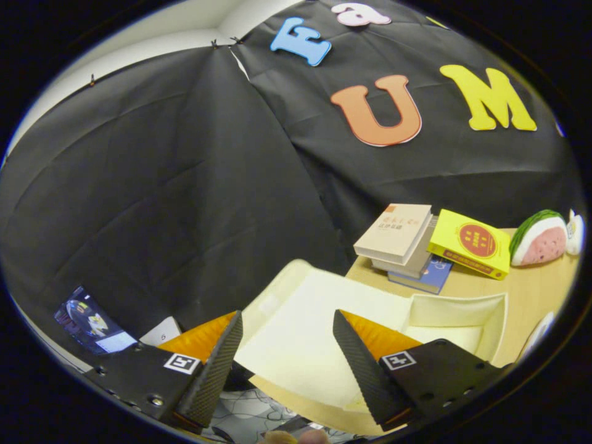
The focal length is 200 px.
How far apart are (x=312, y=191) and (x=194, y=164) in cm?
53.2

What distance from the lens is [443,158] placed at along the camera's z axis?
521mm

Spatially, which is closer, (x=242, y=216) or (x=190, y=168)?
(x=190, y=168)

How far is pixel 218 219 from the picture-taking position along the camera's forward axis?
0.709 m

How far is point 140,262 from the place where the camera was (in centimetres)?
54.3

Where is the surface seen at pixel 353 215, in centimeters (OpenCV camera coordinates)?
(26.6, -3.5, 90.0)

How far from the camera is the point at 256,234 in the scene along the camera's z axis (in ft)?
2.585

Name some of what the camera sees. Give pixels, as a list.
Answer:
- table (539, 289)
- lid (298, 333)
- box (459, 320)

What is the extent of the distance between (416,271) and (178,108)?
1.049 metres

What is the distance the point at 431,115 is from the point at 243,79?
0.864 metres

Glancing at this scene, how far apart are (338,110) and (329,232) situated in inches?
25.74

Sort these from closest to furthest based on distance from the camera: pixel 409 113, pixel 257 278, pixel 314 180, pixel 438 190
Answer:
pixel 409 113
pixel 438 190
pixel 257 278
pixel 314 180

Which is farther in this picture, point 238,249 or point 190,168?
point 238,249

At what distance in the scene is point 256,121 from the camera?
75.6cm

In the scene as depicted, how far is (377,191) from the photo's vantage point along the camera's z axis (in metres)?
0.768

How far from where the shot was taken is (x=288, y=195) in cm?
85.0

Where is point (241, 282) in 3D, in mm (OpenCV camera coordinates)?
(-223, 283, 760)

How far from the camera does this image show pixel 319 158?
32.77 inches
